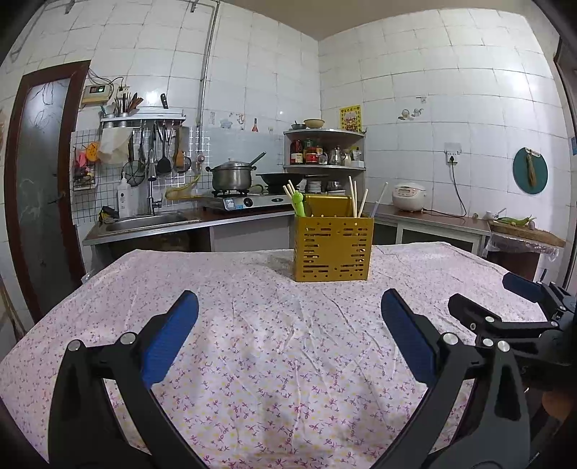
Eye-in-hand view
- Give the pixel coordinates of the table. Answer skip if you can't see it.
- 252,361
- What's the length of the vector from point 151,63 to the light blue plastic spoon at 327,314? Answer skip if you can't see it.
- skip
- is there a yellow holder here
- yes
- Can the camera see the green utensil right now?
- yes
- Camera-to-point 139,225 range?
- 94.9cm
